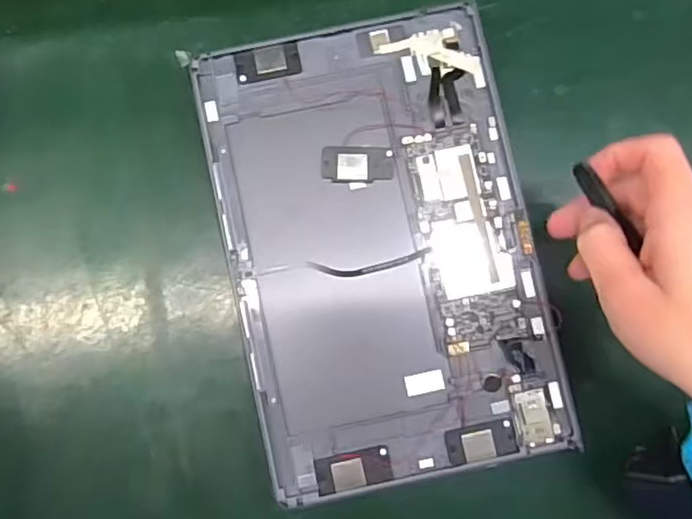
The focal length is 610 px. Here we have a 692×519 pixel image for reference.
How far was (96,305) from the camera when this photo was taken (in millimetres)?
355

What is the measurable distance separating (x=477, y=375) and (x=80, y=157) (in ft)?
0.873

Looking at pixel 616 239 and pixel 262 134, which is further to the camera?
pixel 262 134

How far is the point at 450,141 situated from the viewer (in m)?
0.345

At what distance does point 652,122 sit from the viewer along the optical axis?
0.377 meters

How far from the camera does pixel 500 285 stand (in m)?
0.340

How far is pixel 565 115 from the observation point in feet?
1.252

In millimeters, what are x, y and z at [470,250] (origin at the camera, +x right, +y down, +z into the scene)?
(69, -5, 340)

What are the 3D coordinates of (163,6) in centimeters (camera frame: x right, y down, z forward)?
(-11.5, -16.0, 38.0)

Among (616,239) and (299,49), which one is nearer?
(616,239)

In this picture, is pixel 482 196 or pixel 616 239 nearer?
pixel 616 239

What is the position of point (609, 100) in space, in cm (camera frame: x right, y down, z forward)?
(16.3, -9.8, 38.0)

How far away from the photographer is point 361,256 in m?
0.344

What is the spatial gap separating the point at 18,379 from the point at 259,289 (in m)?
0.152

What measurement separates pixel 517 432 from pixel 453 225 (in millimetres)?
118

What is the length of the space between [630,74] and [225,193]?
260mm

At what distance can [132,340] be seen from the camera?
0.354 metres

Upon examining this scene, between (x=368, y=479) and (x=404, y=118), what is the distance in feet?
0.656

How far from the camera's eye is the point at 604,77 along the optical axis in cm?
38.0

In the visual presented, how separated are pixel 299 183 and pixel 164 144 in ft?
0.299

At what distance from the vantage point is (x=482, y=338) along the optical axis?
0.339 meters
